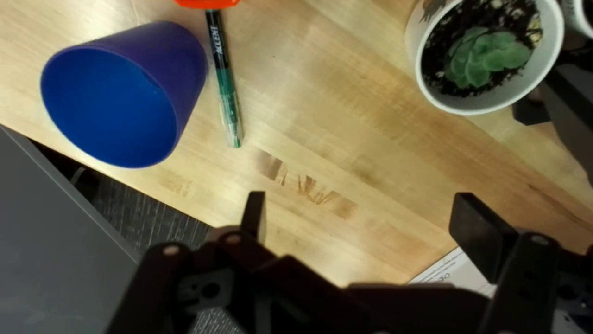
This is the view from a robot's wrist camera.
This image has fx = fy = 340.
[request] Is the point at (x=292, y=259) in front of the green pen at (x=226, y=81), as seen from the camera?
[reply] Yes.
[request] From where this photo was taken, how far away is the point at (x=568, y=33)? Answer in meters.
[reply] ~0.23 m.
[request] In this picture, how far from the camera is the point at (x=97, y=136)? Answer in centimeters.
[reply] ~23 cm.
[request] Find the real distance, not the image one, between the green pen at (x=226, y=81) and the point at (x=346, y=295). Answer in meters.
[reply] ~0.23 m.
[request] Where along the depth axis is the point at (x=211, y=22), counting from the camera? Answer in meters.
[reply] ~0.25 m.
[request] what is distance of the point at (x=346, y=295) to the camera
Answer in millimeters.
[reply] ~82 mm.
